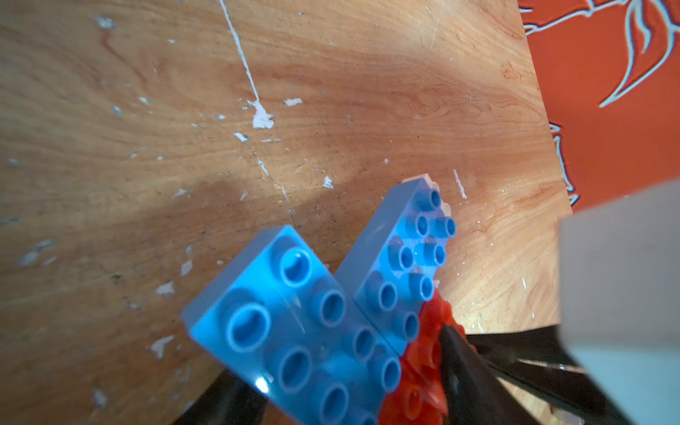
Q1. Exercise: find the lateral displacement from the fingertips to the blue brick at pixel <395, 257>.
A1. Right: 1.9 centimeters

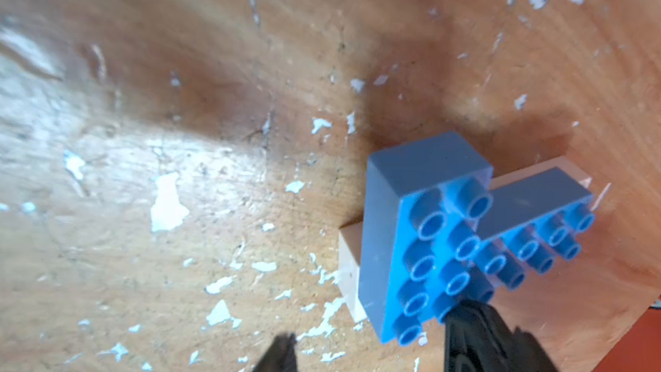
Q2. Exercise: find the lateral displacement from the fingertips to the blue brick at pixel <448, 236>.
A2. Right: 1.9 centimeters

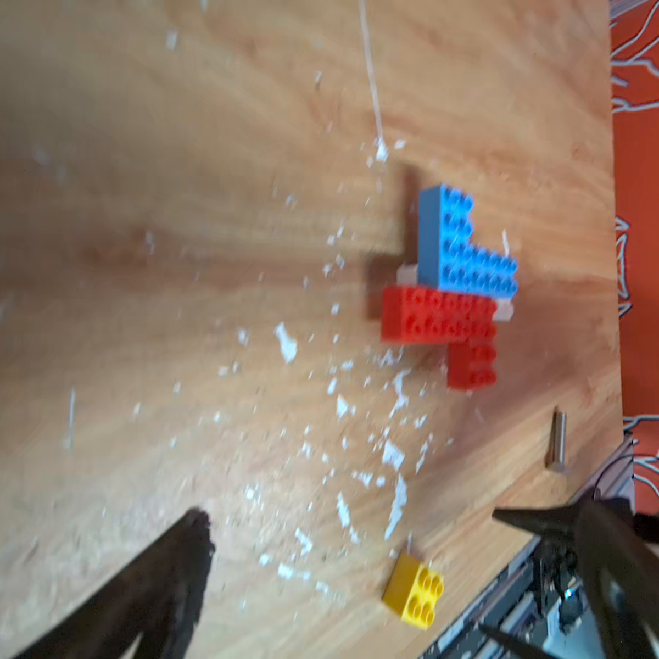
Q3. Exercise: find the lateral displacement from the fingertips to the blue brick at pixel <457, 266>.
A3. Right: 5.0 centimeters

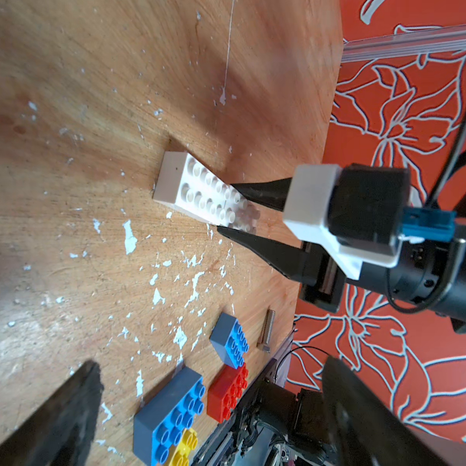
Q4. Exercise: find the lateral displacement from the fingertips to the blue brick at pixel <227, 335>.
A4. Right: 2.7 centimeters

